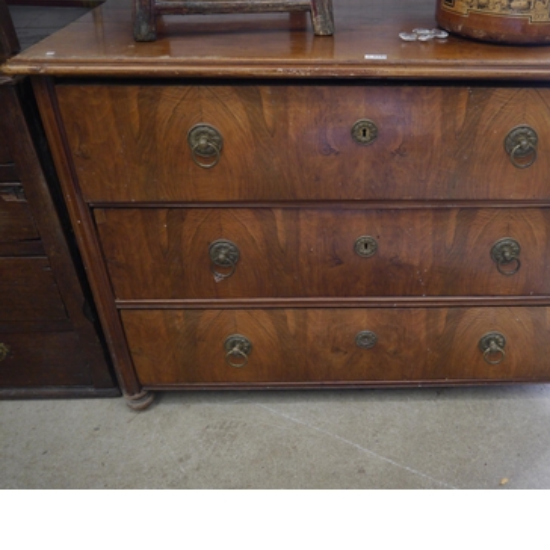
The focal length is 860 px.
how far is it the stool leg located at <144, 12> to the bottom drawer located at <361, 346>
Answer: 0.79 m
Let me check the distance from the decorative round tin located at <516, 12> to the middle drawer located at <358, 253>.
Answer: 0.54 m
